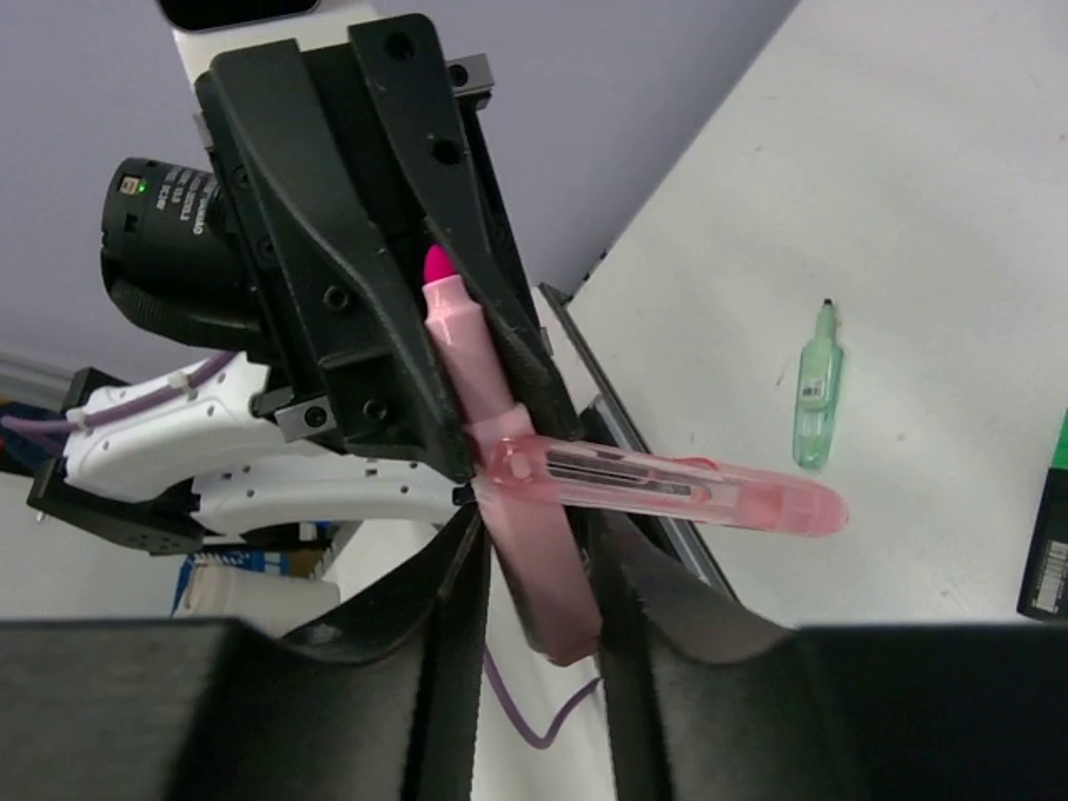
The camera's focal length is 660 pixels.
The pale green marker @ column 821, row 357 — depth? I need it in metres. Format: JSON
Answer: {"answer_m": 0.433}
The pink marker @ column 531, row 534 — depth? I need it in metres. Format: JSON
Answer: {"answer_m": 0.116}
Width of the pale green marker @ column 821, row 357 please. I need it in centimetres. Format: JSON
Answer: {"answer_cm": 2.5}
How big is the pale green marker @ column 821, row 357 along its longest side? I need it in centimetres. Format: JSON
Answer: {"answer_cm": 11.6}
